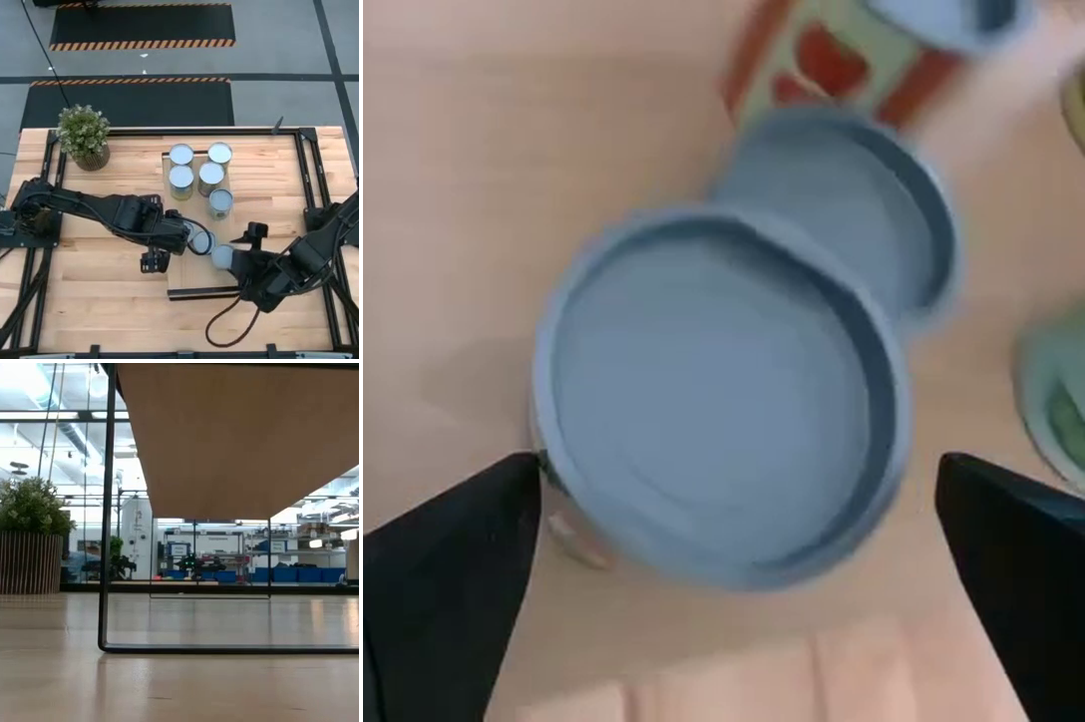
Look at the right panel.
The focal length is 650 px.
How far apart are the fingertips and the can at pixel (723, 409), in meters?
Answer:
0.013 meters
